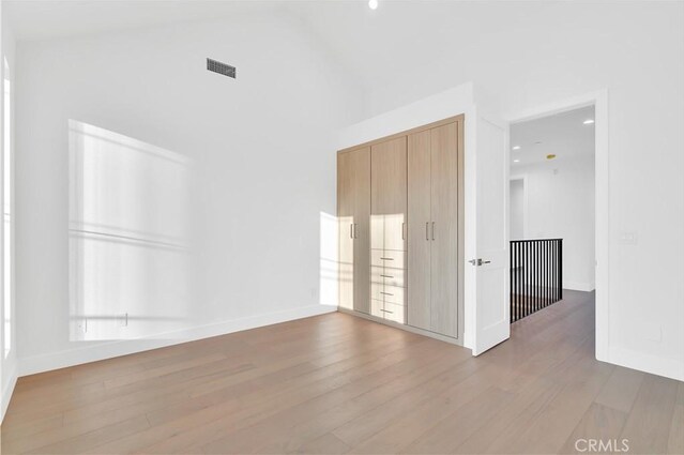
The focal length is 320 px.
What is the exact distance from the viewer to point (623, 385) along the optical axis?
93.9 inches

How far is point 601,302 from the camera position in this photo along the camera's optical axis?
287 cm

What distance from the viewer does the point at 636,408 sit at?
6.83ft

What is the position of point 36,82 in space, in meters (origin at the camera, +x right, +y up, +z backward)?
(-2.51, 1.19, -2.65)

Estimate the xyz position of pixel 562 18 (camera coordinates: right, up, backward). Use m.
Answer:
(2.18, 2.06, -3.16)

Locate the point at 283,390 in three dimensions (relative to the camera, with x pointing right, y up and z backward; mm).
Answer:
(-433, -1195, -2360)

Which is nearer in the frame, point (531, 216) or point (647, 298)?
point (647, 298)

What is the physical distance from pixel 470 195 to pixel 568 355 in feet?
5.70

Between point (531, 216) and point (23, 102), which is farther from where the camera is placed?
point (531, 216)

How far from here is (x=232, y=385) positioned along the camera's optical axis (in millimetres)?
2425

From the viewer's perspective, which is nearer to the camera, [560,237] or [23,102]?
[23,102]

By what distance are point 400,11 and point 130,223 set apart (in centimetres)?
389

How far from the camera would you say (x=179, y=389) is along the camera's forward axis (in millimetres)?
2379

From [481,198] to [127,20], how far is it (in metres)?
3.65

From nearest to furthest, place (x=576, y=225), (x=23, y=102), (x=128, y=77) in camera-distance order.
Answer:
(x=23, y=102) → (x=128, y=77) → (x=576, y=225)

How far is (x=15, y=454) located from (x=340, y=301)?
343 centimetres

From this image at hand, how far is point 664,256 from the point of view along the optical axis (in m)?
2.58

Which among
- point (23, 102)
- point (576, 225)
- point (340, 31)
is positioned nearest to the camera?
point (23, 102)

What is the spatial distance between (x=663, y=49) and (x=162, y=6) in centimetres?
428

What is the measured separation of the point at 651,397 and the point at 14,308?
470cm

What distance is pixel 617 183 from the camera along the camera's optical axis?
2805 mm

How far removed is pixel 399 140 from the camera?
3.82m

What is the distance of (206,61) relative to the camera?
356 cm
